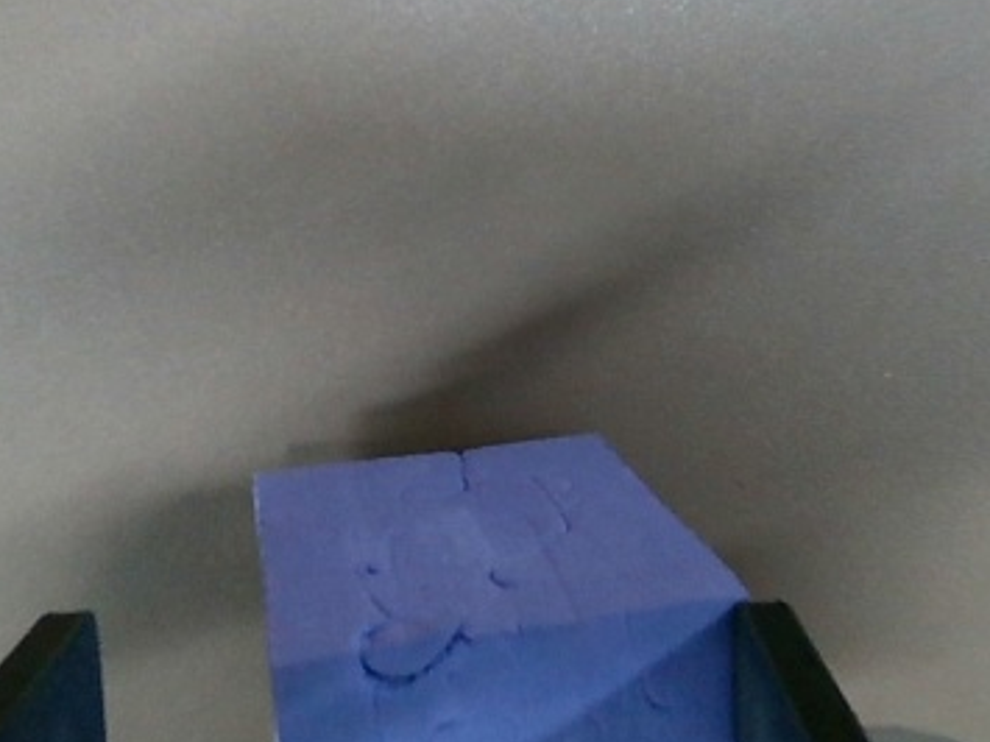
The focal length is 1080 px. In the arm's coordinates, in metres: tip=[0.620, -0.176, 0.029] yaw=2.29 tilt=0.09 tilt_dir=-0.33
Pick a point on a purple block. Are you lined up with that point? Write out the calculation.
Purple block: at (497, 626)
Spot straight below the gripper: (417, 620)
Error right in the image ≈ 0.013 m
Error up in the image ≈ 0.014 m
Image right, in the arm's axes = (cos(yaw), sin(yaw)) = (cos(2.29), sin(2.29)) = (-0.659, 0.752)
Image up, in the arm's axes = (-sin(yaw), cos(yaw)) = (-0.752, -0.659)
Move = error right × image right + error up × image up = 0.013 × (-0.659, 0.752) + 0.014 × (-0.752, -0.659) = (-0.019, 0.001) m
Goal = tip + move = (0.620, -0.176) + (-0.019, 0.001) = (0.601, -0.175) m
Distance to move = √((-0.019)² + 0.001²) = 0.019 m
Lined up (within 0.02 m)? 0.019 < 0.02, so yes
